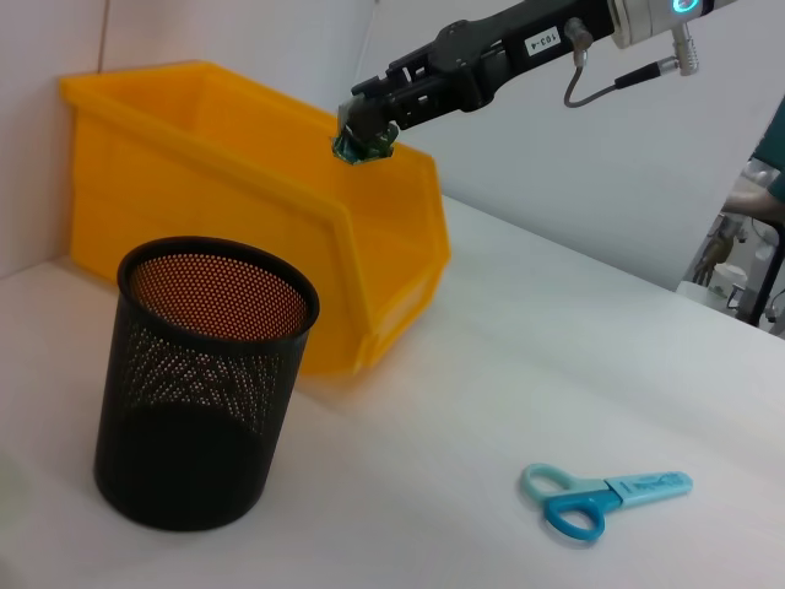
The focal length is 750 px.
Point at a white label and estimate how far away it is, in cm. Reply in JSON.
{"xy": [542, 42], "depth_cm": 41.2}
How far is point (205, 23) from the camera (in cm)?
52.2
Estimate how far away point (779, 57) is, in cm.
67.7
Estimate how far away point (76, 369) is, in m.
0.40
